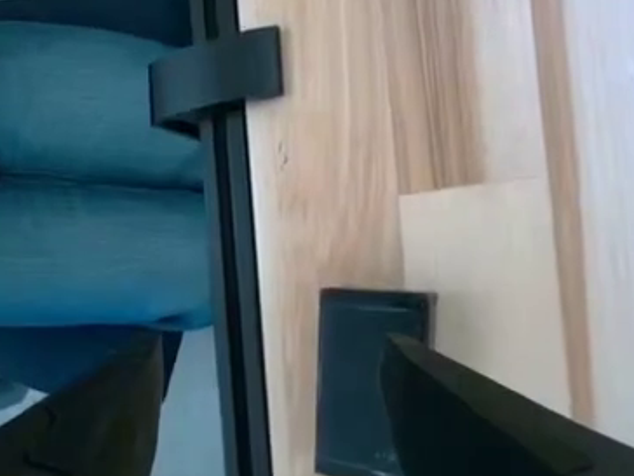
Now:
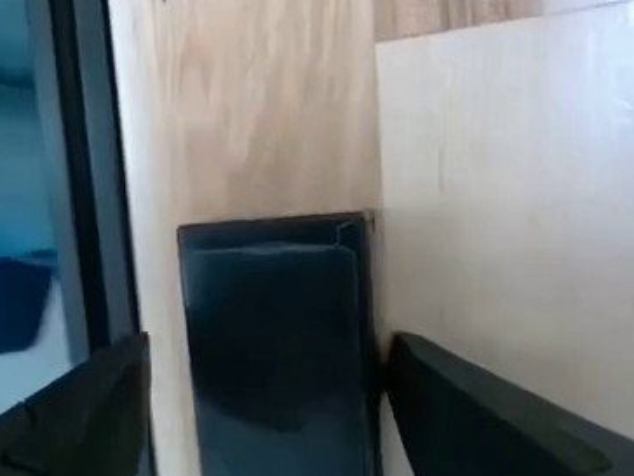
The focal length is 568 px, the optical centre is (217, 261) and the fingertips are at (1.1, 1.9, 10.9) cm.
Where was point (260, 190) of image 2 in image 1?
[335, 279]
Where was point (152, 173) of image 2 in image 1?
[274, 269]
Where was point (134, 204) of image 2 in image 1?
[263, 289]
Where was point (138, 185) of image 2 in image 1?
[265, 277]
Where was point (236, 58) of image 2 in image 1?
[321, 203]
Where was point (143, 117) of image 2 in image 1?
[269, 236]
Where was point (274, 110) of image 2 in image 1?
[342, 235]
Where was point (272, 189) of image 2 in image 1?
[342, 278]
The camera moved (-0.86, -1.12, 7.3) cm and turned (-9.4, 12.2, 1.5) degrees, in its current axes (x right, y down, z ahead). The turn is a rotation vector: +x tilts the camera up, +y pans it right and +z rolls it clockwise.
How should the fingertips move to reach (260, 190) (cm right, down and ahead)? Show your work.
Same point in image 1: (335, 279)
Lens distortion: small
With the camera's turn undone = (335, 279) rotated by (9.4, -12.2, -1.5) degrees = (212, 184)
Shift in x = 212 - 260 = -48 px
Pixels from centre = 212 - 217 = -5 px
Depth = (focal length * move right - pixels from centre * move ahead) / shift = (568 * (-0.86) - (-5) * 7.3) / (-48) = (-488.48 - (-36.5)) / (-48) = -451.98 / (-48) = 9.4 cm
Right of the camera = (x - centre x) * depth / focal length = (260 - 217) * 9.4 / 568 = 0.7 cm
Down from the camera = (y - centre y) * depth / focal length = (190 - 261) * 9.4 / 568 = -1.2 cm
Offset = (right, down, depth) - fingertips = (0.7, -1.2, 9.4) - (1.1, 1.9, 10.9) = (-0.4, -3.1, -1.5) cm
Between the fingers? no
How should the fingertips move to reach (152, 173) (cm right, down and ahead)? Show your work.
Same point in image 1: (274, 269)
Lens distortion: small
With the camera's turn undone = (274, 269) rotated by (9.4, -12.2, -1.5) degrees = (151, 175)
Shift in y = 175 - 173 = 2 px, too small to triangulate
Estimated depth ≈ 9.8 cm
Right of the camera = (x - centre x) * depth / focal length = (152 - 217) * 9.8 / 568 = -1.1 cm
Down from the camera = (y - centre y) * depth / focal length = (173 - 261) * 9.8 / 568 = -1.5 cm
Offset = (right, down, depth) - fingertips = (-1.1, -1.5, 9.8) - (1.1, 1.9, 10.9) = (-2.2, -3.4, -1.1) cm
Between the fingers? no
